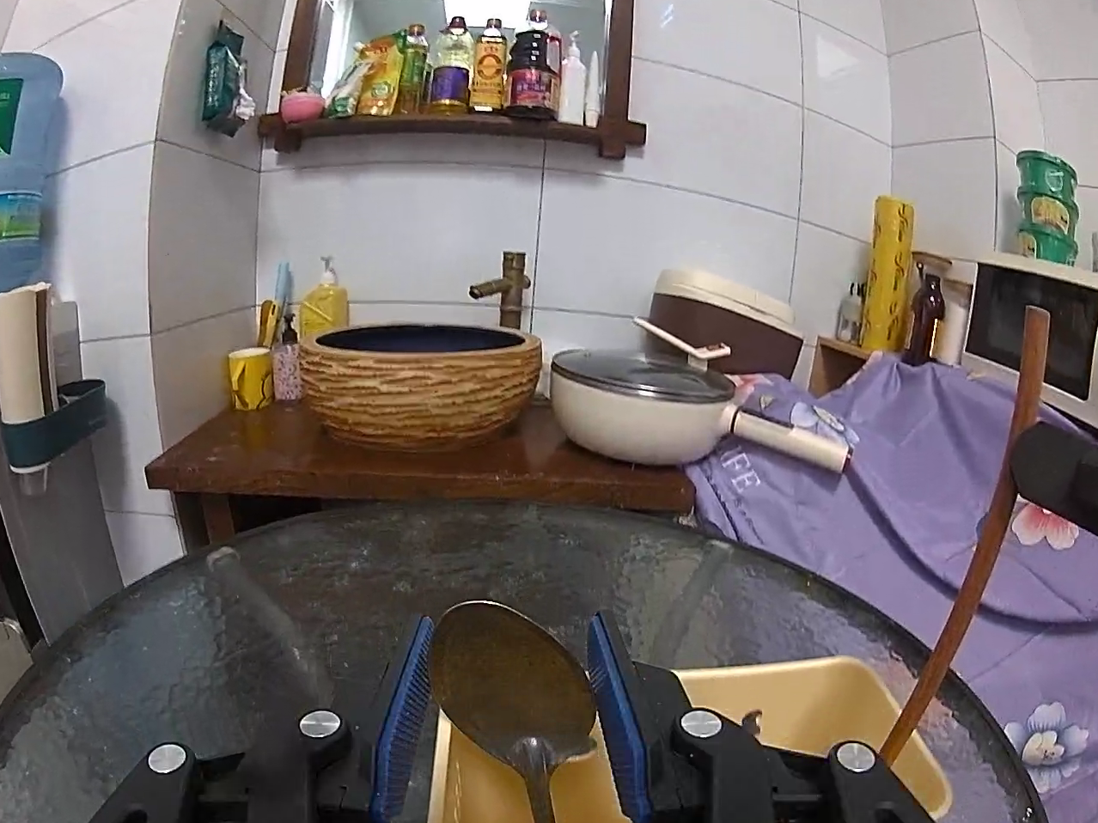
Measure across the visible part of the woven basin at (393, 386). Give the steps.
Real span ≈ 33.4 cm
Edges: (304, 387), (534, 387)
Apparent span = 534 − 304 = 230 px
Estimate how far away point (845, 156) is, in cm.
89.4
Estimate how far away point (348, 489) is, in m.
0.662
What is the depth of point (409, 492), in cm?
66.6
